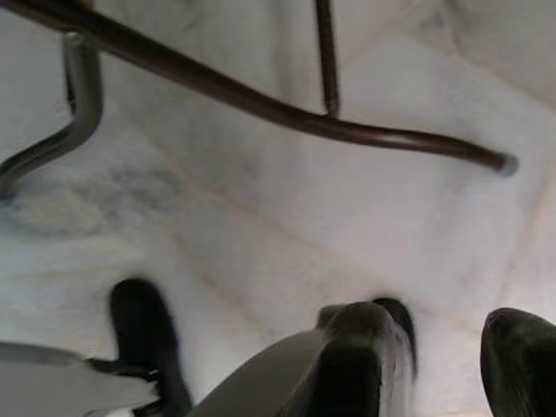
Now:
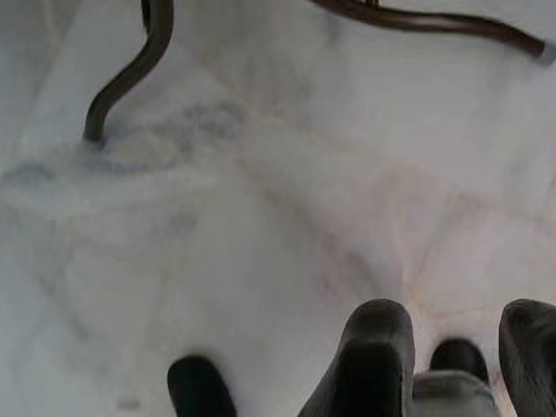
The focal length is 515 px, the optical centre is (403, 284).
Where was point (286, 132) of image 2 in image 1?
[228, 212]
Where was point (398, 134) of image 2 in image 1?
[349, 228]
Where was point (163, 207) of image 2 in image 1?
[83, 280]
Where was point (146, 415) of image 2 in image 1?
out of view
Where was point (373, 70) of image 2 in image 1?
[327, 156]
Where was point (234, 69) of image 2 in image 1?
[173, 133]
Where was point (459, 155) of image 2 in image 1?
[410, 259]
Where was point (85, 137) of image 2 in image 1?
out of view
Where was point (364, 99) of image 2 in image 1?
[315, 186]
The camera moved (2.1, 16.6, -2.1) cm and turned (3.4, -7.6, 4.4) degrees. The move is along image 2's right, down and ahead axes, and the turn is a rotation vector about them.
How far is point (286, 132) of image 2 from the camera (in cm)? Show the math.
Match in image 1: (228, 212)
Lens distortion: small
With the camera's turn undone = (228, 212) rotated by (-3.4, 7.6, -4.4) degrees = (298, 255)
Shift in y = 255 - 132 = 123 px
Pixels from centre = 255 - 284 = -29 px
Depth = (focal length * move down - pixels from centre * move ahead) / shift = (515 * 16.6 - (-29) * (-2.1)) / 123 = (8549 - 60.9) / 123 = 8488.1 / 123 = 69.0 cm
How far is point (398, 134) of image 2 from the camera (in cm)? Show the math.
Match in image 1: (349, 228)
Lens distortion: small
With the camera's turn undone = (349, 228) rotated by (-3.4, 7.6, -4.4) degrees = (415, 261)
Shift in y = 261 - 134 = 127 px
Pixels from centre = 261 - 284 = -23 px
Depth = (focal length * move down - pixels from centre * move ahead) / shift = (515 * 16.6 - (-23) * (-2.1)) / 127 = (8549 - 48.3) / 127 = 8500.7 / 127 = 66.9 cm
